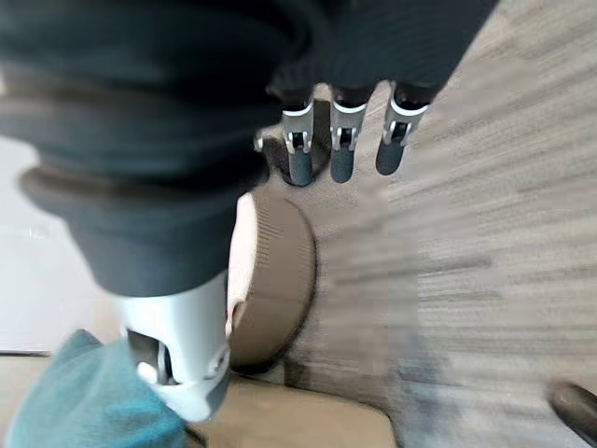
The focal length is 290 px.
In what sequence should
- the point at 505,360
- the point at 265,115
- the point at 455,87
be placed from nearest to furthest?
the point at 265,115 < the point at 505,360 < the point at 455,87

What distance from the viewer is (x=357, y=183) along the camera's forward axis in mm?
766

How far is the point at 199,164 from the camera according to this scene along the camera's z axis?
0.204 feet

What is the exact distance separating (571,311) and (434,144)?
40.4 centimetres

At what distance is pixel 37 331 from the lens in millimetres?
848

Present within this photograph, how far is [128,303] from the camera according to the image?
0.088 m

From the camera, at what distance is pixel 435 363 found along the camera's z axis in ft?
1.872

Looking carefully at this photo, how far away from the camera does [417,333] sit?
60.0 cm

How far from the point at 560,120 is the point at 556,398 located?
1.580ft

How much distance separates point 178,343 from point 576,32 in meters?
0.865

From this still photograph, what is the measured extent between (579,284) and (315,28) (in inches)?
25.44

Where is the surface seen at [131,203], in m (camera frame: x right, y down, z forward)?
(-0.031, -0.007, 0.060)

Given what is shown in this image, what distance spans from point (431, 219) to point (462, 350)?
0.263 metres

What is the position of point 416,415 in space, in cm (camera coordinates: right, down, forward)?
(25.2, 34.0, 56.6)

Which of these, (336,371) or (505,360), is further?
(336,371)

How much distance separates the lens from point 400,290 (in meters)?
0.638

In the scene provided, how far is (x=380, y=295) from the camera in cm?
66.2

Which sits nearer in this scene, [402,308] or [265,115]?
[265,115]

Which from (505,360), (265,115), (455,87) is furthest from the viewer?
(455,87)

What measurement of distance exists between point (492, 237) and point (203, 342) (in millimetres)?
613

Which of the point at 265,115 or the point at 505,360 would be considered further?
the point at 505,360

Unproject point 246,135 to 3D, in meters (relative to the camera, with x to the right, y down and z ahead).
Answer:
(-0.008, -0.022, 0.064)

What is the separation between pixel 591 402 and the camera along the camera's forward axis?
0.429 metres
